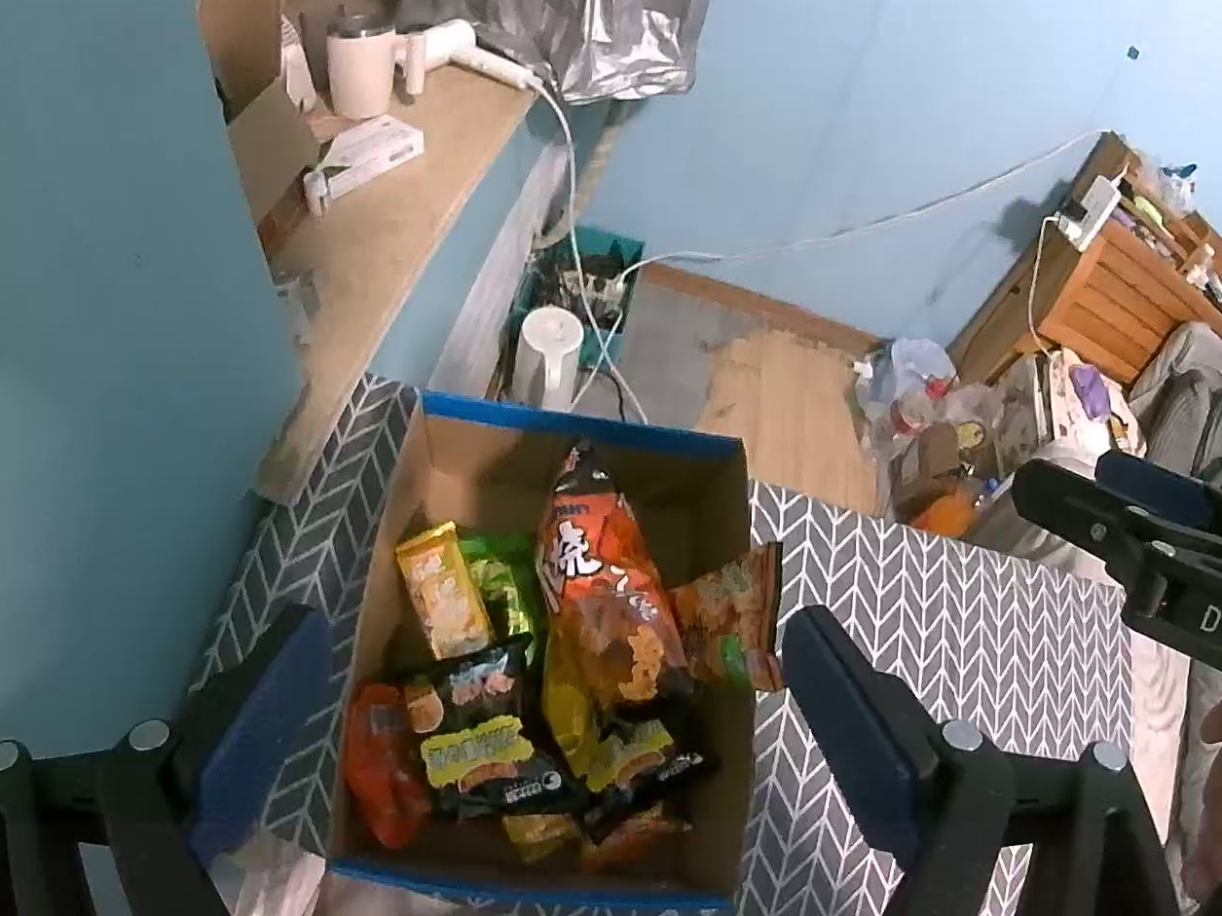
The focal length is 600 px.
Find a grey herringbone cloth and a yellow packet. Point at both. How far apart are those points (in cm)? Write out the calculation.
Grey herringbone cloth: at (927, 613), depth ≈ 44.2 cm
Yellow packet: at (444, 591), depth ≈ 34.7 cm
Difference in the image plane ≈ 40.6 cm
Depth difference = 44.2 - 34.7 = 9.5 cm
Distance = √(difference in the image plane² + depth difference²) = √(40.6² + 9.5²) = 41.7 cm
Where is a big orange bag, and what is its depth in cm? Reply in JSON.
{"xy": [608, 594], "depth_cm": 29.6}
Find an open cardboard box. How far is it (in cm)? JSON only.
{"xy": [557, 422], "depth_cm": 38.5}
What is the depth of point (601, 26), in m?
0.741
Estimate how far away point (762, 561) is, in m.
0.288
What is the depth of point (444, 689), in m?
0.302
